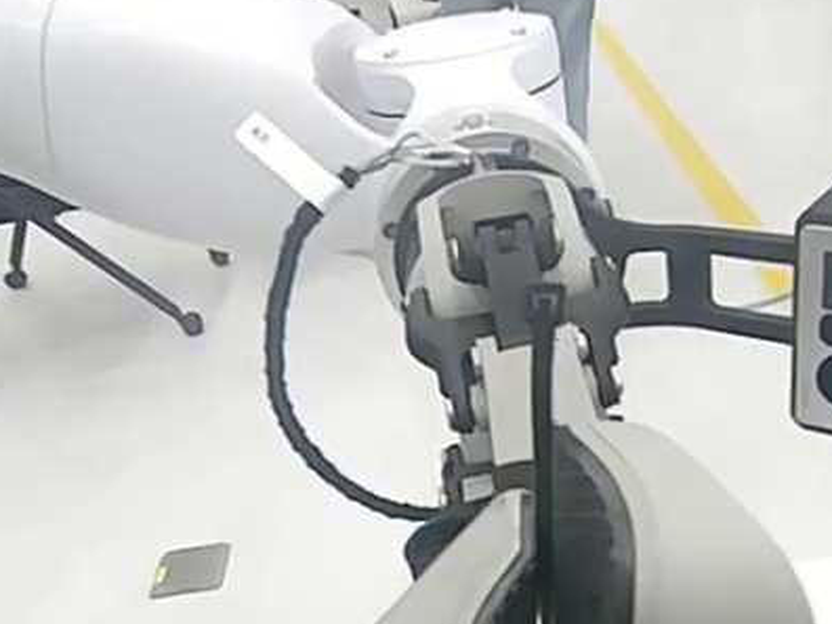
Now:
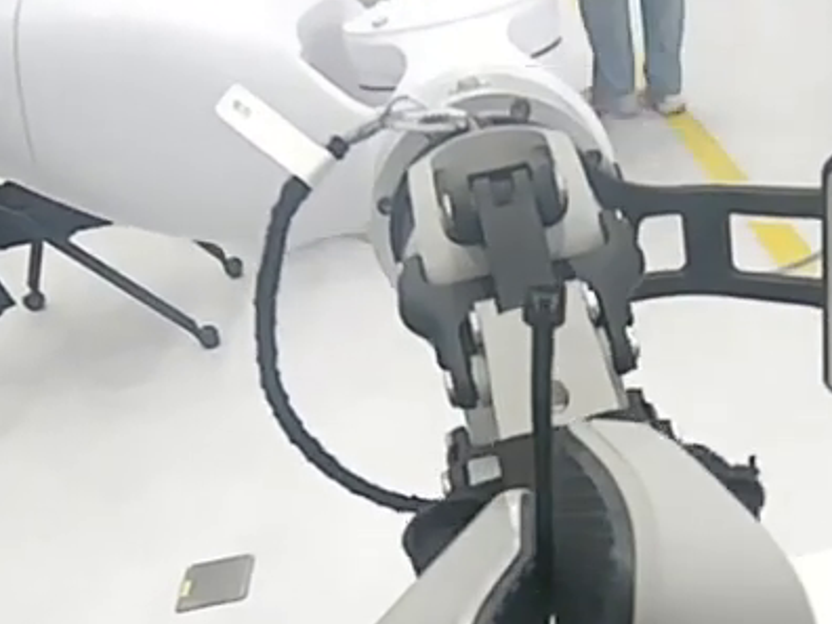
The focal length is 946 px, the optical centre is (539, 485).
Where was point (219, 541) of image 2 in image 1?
[195, 528]
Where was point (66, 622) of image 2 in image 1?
[37, 604]
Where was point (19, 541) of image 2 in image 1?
out of view
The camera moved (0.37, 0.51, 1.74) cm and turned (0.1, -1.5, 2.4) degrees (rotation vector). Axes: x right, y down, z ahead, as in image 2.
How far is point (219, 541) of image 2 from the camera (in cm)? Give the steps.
Match in image 1: (195, 528)
Lens distortion: small
Corrected for the turn = (195, 528) rotated by (-0.1, 1.5, -2.4) degrees = (225, 543)
Disparity in x = 225 - 219 = 6 px, too small to triangulate
Estimated depth ≈ 170.9 cm
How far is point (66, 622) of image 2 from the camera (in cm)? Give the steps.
Match in image 1: (37, 604)
Lens distortion: small
Corrected for the turn = (37, 604) rotated by (-0.1, 1.5, -2.4) degrees = (74, 624)
Disparity in x = 74 - 66 = 8 px, too small to triangulate
Estimated depth ≈ 159.8 cm
